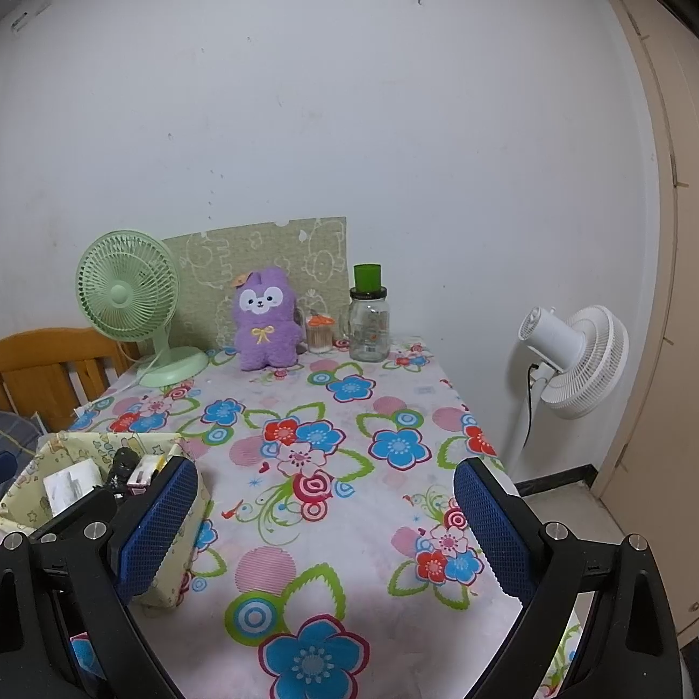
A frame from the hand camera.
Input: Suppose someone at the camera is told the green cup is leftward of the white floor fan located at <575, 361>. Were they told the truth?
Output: yes
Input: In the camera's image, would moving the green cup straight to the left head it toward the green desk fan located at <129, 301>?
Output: yes
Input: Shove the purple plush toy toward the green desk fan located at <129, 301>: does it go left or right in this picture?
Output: left
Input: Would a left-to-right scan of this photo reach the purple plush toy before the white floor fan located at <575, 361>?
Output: yes
